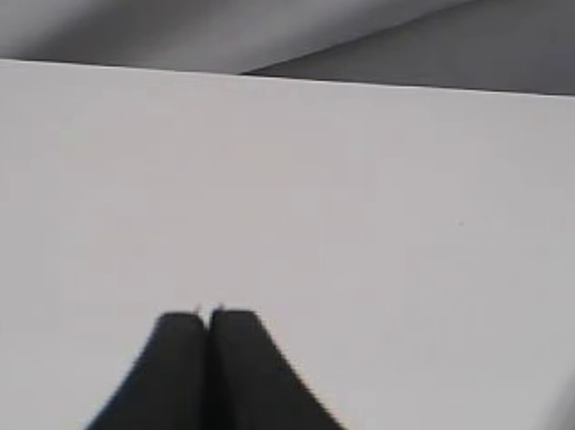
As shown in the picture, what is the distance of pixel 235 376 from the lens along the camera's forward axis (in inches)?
3.89

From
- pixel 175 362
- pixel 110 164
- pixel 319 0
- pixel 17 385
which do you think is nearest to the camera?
pixel 175 362

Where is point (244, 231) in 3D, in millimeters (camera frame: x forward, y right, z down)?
(497, -24, 9)

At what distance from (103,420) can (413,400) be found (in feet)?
1.058

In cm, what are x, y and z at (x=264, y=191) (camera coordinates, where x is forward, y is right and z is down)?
(53.5, -1.4, -1.4)

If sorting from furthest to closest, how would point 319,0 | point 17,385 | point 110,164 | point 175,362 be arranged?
point 319,0, point 110,164, point 17,385, point 175,362

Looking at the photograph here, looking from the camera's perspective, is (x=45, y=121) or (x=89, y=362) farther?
(x=45, y=121)

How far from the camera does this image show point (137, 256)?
471 millimetres

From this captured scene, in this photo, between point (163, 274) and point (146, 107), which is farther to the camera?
point (146, 107)

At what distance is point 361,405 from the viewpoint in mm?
392

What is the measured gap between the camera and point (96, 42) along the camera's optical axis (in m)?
0.804

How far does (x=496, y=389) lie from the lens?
0.407 meters

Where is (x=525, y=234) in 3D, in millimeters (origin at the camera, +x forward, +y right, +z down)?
(514, 132, 11)

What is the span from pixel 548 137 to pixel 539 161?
35 millimetres

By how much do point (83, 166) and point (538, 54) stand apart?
487mm

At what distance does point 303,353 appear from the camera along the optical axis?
1.365ft

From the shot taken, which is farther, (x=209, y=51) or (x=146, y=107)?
(x=209, y=51)

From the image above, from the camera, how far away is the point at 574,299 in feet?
1.529

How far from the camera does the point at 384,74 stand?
854 mm

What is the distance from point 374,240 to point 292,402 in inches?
16.11

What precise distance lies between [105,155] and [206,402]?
470 millimetres

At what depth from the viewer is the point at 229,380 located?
9.8 centimetres
